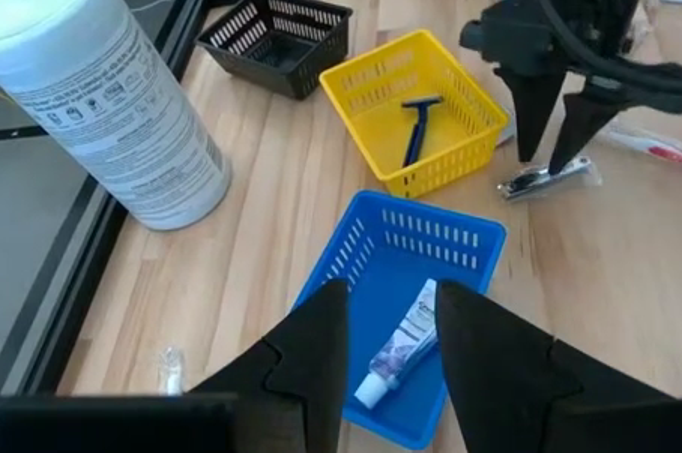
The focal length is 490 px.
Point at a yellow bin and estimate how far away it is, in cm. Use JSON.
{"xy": [407, 71], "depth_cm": 47.5}
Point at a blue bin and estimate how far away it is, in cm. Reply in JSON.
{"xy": [403, 243], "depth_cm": 38.6}
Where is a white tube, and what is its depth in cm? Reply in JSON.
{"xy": [53, 36], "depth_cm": 30.8}
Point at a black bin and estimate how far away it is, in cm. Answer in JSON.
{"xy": [277, 41], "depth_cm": 60.4}
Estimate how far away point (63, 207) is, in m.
1.790
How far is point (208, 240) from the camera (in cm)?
45.1
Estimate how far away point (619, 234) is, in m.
0.362
